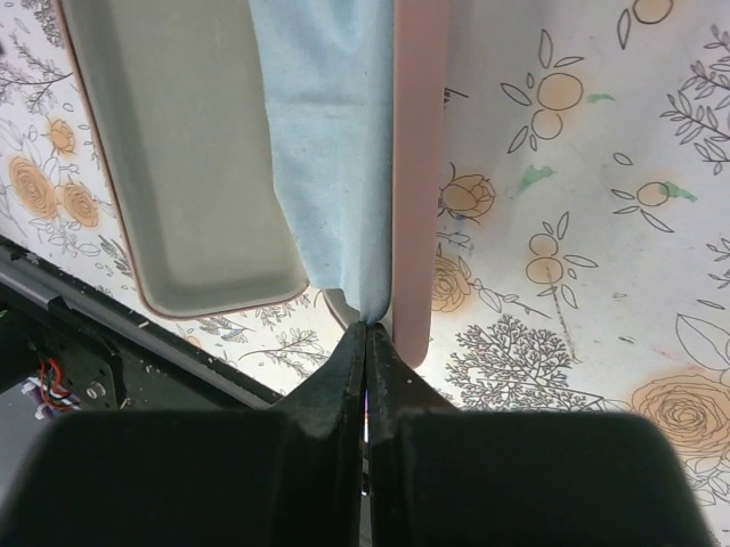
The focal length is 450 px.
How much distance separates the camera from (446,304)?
18.7 cm

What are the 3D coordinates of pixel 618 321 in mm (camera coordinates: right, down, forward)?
(90, 16, 160)

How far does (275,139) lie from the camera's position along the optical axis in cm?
16.4

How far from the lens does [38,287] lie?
1.098ft

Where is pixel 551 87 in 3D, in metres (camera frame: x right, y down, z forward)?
(0.056, -0.059, 0.136)

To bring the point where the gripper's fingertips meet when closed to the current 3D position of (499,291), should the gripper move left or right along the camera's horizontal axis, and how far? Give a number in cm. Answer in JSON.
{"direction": "right", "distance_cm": 5.2}

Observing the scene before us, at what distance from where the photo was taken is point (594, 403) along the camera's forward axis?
0.588ft

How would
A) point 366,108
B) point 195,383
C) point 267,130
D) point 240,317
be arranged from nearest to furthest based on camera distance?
1. point 366,108
2. point 267,130
3. point 240,317
4. point 195,383

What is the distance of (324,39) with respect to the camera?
0.143 meters

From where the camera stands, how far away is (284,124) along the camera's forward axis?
16.0cm

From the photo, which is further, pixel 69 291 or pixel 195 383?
pixel 69 291

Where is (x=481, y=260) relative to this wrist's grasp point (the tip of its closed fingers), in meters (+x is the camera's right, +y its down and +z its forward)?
(0.045, -0.026, 0.022)

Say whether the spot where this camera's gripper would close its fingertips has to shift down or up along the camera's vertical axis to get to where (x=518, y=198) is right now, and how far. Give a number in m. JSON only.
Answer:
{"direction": "up", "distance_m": 0.047}

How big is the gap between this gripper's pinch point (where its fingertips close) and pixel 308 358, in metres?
0.095

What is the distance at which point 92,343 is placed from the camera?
12.63 inches

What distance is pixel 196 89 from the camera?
0.528 ft

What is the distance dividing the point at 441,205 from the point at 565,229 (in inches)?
1.73

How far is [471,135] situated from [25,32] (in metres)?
0.222

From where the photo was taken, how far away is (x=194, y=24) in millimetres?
151

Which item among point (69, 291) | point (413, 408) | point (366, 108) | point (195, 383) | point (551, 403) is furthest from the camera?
point (69, 291)

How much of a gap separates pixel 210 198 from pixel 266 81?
0.171 feet

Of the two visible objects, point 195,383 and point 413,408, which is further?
point 195,383

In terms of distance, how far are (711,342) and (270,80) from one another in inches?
6.92

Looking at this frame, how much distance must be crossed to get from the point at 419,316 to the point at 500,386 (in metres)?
0.075

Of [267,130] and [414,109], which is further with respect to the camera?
[267,130]

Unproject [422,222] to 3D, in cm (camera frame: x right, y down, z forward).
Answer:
(1.5, -1.6, 13.0)

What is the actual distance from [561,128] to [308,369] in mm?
168
